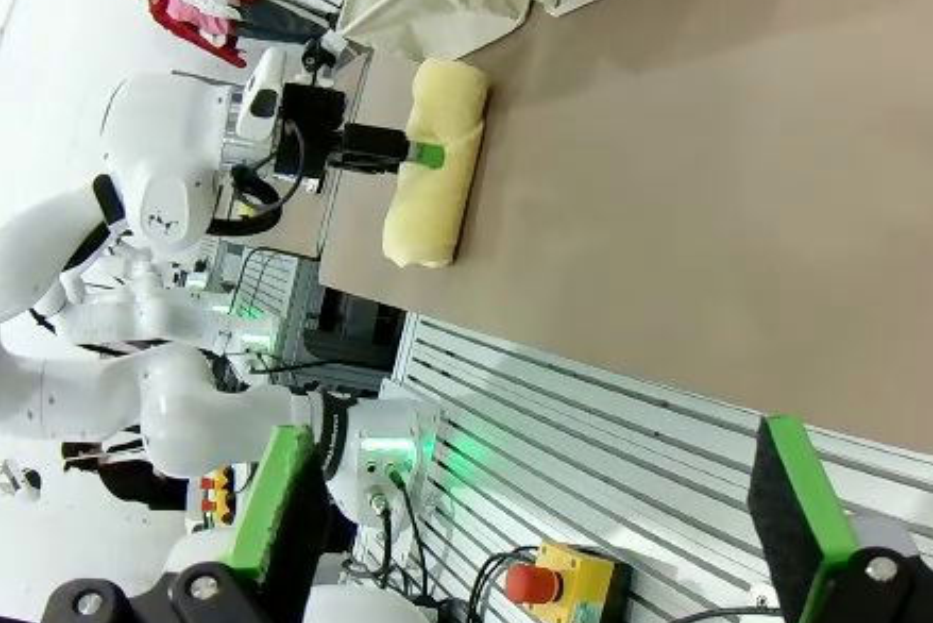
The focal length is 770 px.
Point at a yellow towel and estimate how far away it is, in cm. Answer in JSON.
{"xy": [421, 232], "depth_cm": 77.5}
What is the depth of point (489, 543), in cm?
88.0
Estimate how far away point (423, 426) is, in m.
1.061
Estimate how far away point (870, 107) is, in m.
0.398
